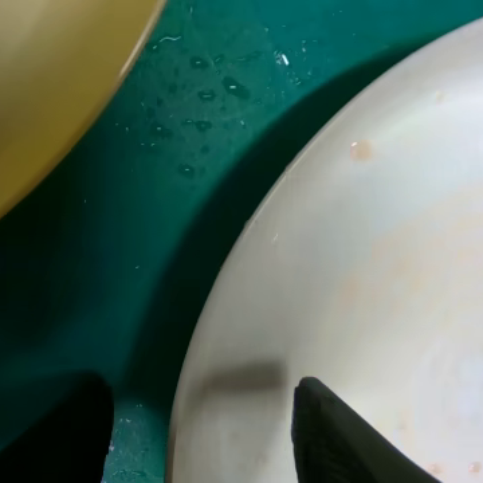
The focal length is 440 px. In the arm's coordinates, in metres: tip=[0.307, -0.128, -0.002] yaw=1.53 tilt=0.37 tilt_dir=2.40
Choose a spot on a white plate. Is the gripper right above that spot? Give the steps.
White plate: at (421, 286)
Where the gripper would land: (194, 391)
Offset right in the picture ≈ 0.060 m
Offset up in the picture ≈ 0.019 m
Picture right, in the arm's axes = (cos(yaw), sin(yaw)) = (cos(1.53), sin(1.53)) = (0.041, 0.999)
Picture up, in the arm's axes = (-sin(yaw), cos(yaw)) = (-0.999, 0.041)
Move = offset right * picture right + offset up * picture up = 0.060 * (0.041, 0.999) + 0.019 * (-0.999, 0.041) = (-0.017, 0.061) m
Goal = tip + move = (0.307, -0.128) + (-0.017, 0.061) = (0.290, -0.067) m
Distance to move = sqrt((-0.017)^2 + 0.061^2) = 0.063 m
Lined up (within 0.02 m)? 0.063 >= 0.02, so no
